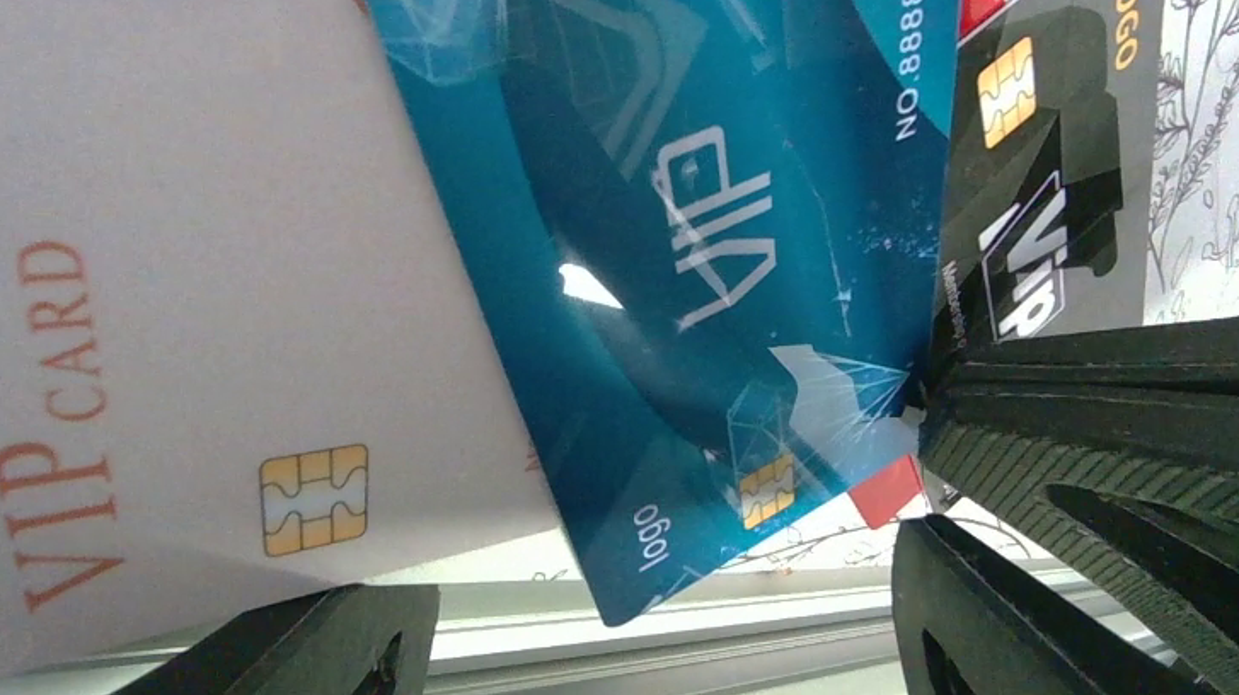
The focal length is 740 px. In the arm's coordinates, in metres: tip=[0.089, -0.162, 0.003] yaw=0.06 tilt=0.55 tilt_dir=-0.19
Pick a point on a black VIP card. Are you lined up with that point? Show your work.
Black VIP card: pixel (1055, 108)
Going straight down, the gripper lands at: (668, 552)
Error right in the image: about 0.057 m
Error up in the image: about 0.048 m
Image right, in the arm's axes = (cos(yaw), sin(yaw)) = (cos(0.06), sin(0.06)) = (0.998, 0.060)
Image up, in the arm's axes = (-sin(yaw), cos(yaw)) = (-0.060, 0.998)
Move = error right * image right + error up * image up = 0.057 * (0.998, 0.060) + 0.048 * (-0.060, 0.998) = (0.054, 0.051) m
Target = tip + move = (0.089, -0.162) + (0.054, 0.051) = (0.143, -0.111) m
Distance to move = sqrt(0.054^2 + 0.051^2) = 0.074 m
Lined up (within 0.02 m)? 0.074 >= 0.02, so no
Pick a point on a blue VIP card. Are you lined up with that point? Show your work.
Blue VIP card: pixel (674, 40)
Going straight down, the gripper lands at: (668, 552)
Error right in the image: about 0.002 m
Error up in the image: about 0.064 m
Image right, in the arm's axes = (cos(yaw), sin(yaw)) = (cos(0.06), sin(0.06)) = (0.998, 0.060)
Image up, in the arm's axes = (-sin(yaw), cos(yaw)) = (-0.060, 0.998)
Move = error right * image right + error up * image up = 0.002 * (0.998, 0.060) + 0.064 * (-0.060, 0.998) = (-0.002, 0.064) m
Target = tip + move = (0.089, -0.162) + (-0.002, 0.064) = (0.087, -0.098) m
Distance to move = sqrt((-0.002)^2 + 0.064^2) = 0.064 m
Lined up (within 0.02 m)? 0.064 >= 0.02, so no
